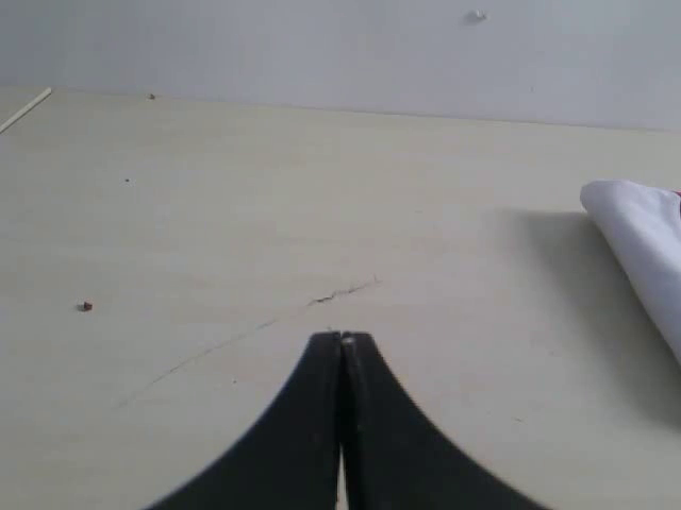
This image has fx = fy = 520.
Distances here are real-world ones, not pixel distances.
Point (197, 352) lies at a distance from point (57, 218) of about 8 inches.
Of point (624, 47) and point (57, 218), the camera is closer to point (57, 218).
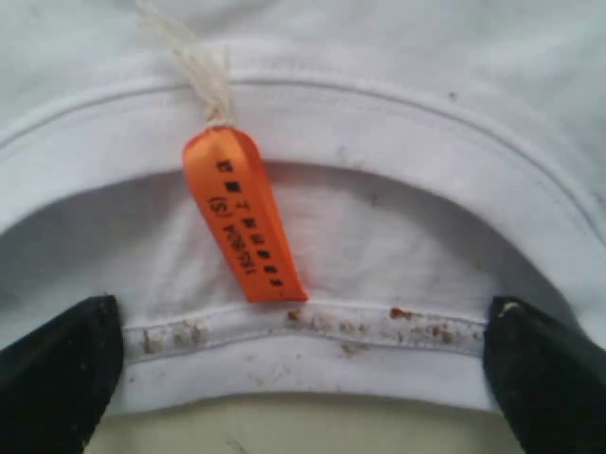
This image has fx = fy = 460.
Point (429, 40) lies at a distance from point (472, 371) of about 3 inches.
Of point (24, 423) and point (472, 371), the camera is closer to point (24, 423).
